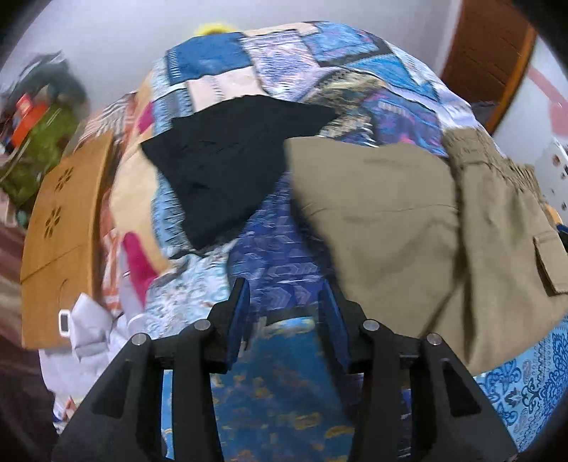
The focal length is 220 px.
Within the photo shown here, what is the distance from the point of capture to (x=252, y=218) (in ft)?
0.732

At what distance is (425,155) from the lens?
0.478 ft

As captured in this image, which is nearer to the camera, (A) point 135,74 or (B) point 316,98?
(B) point 316,98

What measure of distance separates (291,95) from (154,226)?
0.360 meters

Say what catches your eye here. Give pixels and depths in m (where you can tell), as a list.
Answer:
- door (486, 59)
- folded black garment (230, 160): 0.285 m
- wooden board (61, 227)

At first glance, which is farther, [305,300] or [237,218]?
[237,218]

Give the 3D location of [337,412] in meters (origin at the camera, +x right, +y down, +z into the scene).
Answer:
(0.027, 0.096, 0.083)

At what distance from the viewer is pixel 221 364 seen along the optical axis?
0.062m

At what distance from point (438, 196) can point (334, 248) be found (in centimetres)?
8.4

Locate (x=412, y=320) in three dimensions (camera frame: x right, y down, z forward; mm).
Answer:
(71, 50, 99)

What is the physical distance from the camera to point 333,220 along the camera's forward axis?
123mm

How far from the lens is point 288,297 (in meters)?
0.140

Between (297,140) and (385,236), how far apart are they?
0.302ft

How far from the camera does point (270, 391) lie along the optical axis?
11.4 centimetres

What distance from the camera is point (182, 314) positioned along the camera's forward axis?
0.595 ft

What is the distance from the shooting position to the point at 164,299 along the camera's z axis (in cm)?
20.6

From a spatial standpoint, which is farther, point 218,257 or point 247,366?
point 218,257

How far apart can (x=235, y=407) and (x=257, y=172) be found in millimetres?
254
